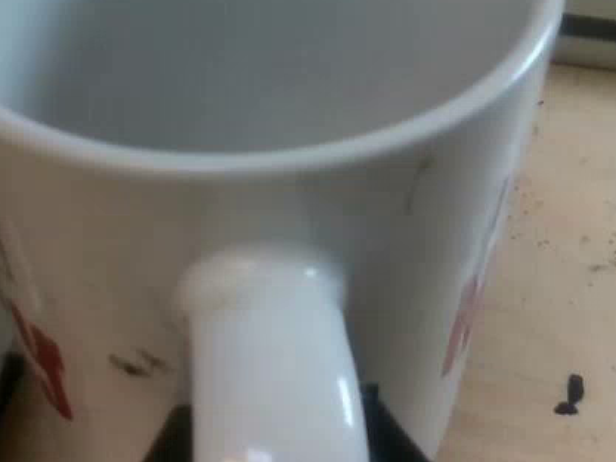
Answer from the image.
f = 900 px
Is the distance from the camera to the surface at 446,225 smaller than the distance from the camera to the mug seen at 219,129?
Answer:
Yes.
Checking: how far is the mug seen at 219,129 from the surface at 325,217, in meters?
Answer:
~0.082 m
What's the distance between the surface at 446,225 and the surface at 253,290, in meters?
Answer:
Close to 0.031 m.
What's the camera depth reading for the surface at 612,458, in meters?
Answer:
Close to 0.218 m.
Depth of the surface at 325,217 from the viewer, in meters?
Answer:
Close to 0.103 m.
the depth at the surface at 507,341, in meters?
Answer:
Roughly 0.238 m.
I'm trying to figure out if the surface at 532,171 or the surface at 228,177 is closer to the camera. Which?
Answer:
The surface at 228,177 is closer.
